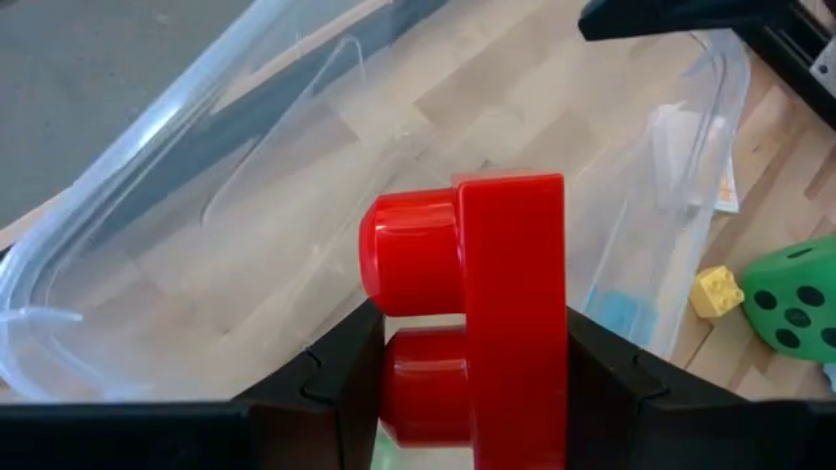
If a fog effect that thickens with distance were added to this image, which of the red two-stud block near (463, 243) or the small yellow plastic block near (715, 295) would stay more clearly visible?

the red two-stud block

Which direction word would mislead someone about where the red two-stud block near (463, 243) is relative to the small yellow plastic block near (715, 295), right or left?

right

If sunlight bounced off a mirror at the small yellow plastic block near (715, 295) and landed on the red two-stud block near (463, 243), which way in the frame would the reflected light travel, left or right?

left

